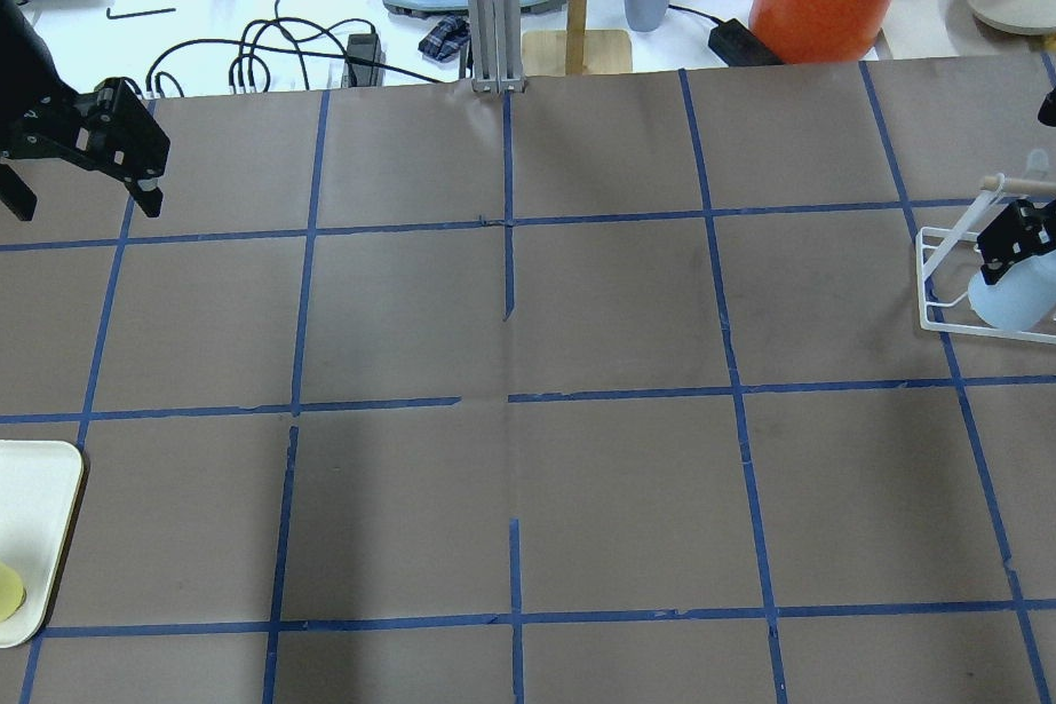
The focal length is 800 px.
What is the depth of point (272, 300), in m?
0.952
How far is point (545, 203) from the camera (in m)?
0.990
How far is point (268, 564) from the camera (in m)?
0.825
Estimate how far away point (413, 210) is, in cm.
99.7
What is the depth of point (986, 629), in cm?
76.1
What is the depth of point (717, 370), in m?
0.887
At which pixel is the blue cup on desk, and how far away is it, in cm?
(642, 15), 118.0 cm
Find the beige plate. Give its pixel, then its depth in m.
(1010, 16), 1.143 m
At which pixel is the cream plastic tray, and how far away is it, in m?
(13, 499), 0.865 m
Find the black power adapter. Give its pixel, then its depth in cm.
(364, 65), 117.6 cm
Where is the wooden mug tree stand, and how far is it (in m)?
(579, 49), 1.143 m
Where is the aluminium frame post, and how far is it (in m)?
(495, 25), 0.973 m
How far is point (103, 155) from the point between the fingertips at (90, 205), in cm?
7.6
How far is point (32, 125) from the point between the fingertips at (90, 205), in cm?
9.4
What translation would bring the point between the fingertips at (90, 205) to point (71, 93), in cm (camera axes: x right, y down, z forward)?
3.5, -4.3, -9.1
